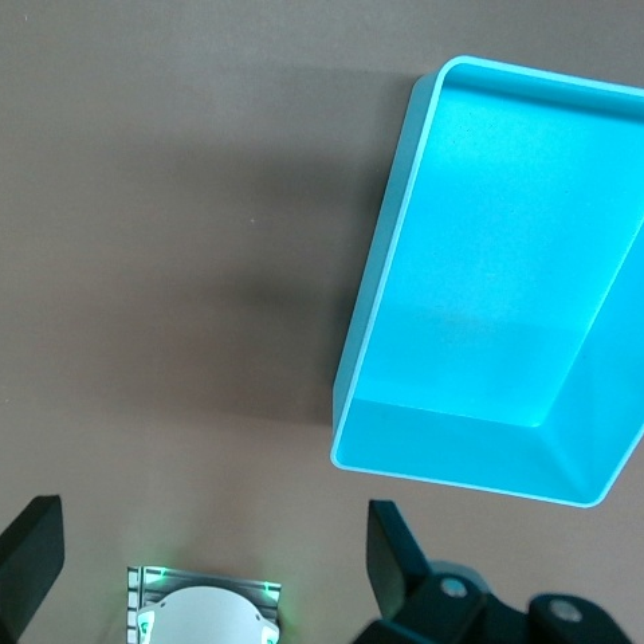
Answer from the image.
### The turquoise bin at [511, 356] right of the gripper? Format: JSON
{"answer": true}

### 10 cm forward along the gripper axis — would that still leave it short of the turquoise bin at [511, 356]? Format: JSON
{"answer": true}

